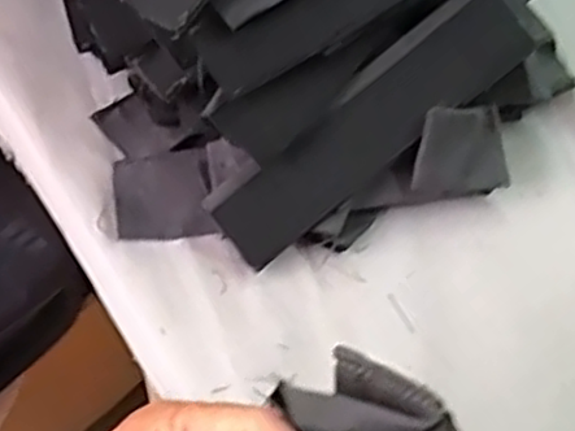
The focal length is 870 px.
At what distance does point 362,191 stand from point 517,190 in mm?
88

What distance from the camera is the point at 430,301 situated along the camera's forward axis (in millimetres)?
422

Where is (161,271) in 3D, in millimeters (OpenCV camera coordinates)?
(-62, 28, 433)

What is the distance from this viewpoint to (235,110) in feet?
1.359

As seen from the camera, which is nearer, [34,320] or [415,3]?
[415,3]

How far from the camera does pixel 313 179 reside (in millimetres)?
424

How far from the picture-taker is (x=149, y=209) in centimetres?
44.0

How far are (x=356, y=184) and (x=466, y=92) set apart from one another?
0.074m

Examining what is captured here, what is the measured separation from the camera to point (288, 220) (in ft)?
1.388

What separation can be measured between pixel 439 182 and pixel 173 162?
0.136m

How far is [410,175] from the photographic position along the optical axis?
437mm

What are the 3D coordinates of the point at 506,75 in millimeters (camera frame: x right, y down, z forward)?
(116, -74, 452)

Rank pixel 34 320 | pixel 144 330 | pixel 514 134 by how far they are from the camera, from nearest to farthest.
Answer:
pixel 144 330, pixel 514 134, pixel 34 320

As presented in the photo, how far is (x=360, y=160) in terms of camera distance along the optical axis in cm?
42.6

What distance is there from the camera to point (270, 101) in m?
0.419

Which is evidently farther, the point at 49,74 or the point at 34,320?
the point at 34,320

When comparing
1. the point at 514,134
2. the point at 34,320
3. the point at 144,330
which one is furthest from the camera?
the point at 34,320

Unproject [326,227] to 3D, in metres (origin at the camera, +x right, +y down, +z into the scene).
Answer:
(0.019, 0.006, 0.428)

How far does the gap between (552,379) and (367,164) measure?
5.29 inches

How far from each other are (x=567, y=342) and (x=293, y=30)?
0.649 ft

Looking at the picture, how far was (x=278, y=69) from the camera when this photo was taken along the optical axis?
0.416 m

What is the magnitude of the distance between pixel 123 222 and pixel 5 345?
43.2 centimetres

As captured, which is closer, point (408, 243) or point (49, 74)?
point (408, 243)
